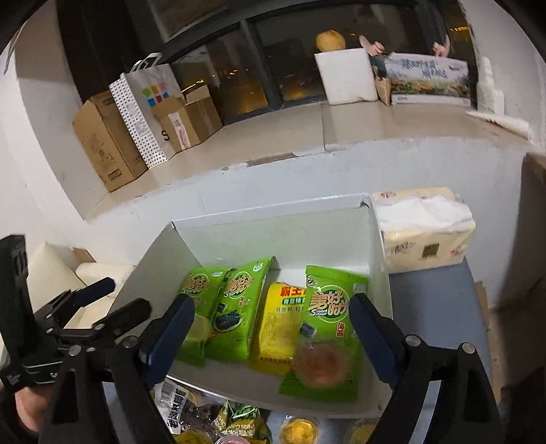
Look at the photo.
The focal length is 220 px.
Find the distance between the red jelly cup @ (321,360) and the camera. About 17.9 cm.
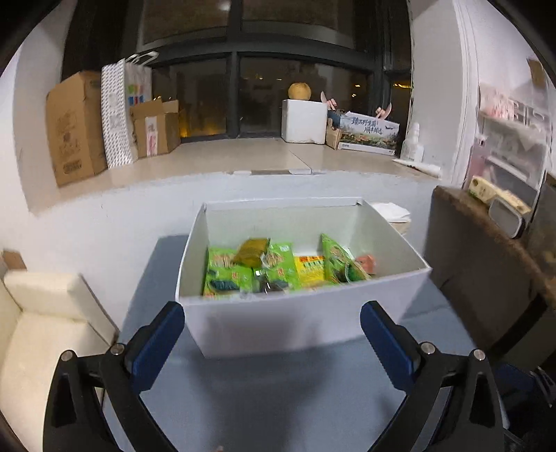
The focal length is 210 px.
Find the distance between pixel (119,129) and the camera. About 51.1 cm.
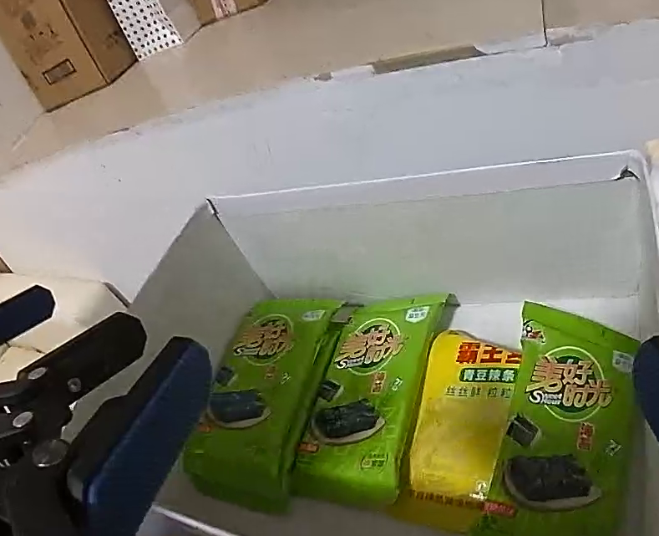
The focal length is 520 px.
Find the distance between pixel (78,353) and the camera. About 16.4 cm.
